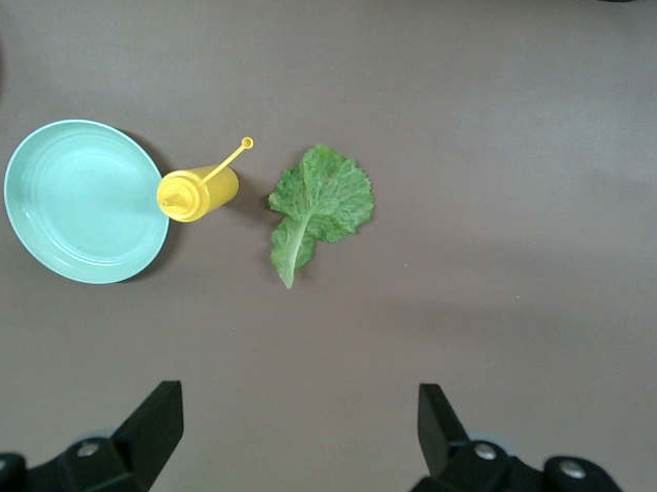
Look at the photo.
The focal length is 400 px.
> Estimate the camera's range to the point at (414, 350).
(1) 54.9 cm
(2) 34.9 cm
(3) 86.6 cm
(1) 54.9 cm
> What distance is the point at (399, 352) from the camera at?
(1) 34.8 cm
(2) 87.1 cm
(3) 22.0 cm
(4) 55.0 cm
(4) 55.0 cm
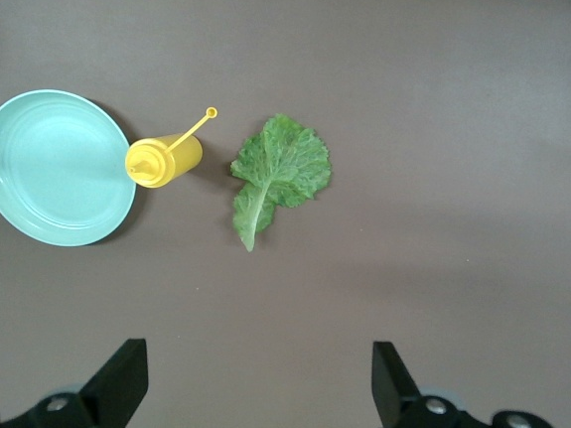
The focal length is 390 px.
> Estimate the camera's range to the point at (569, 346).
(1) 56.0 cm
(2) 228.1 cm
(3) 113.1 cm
(1) 56.0 cm
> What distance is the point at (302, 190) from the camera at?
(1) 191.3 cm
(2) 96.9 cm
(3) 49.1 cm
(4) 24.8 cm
(3) 49.1 cm
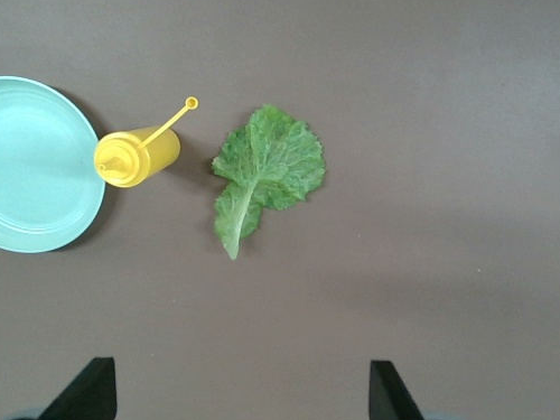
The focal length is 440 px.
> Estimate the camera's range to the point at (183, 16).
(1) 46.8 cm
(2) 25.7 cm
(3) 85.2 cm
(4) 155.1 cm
(1) 46.8 cm
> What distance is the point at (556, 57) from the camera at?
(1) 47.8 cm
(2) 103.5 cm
(1) 47.8 cm
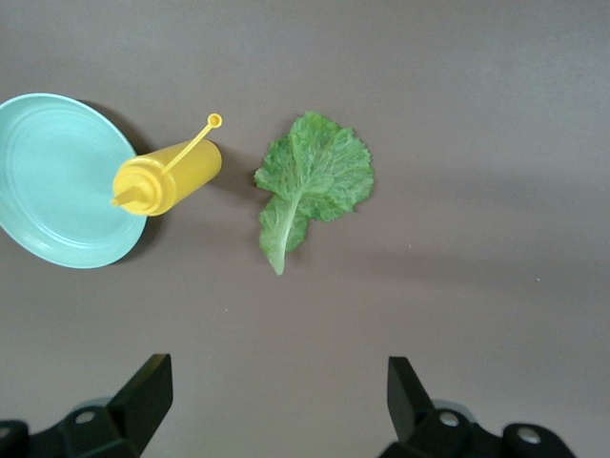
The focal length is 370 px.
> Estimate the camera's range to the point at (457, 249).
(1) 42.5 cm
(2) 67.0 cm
(1) 42.5 cm
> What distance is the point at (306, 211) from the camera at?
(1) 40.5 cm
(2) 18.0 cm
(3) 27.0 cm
(1) 40.5 cm
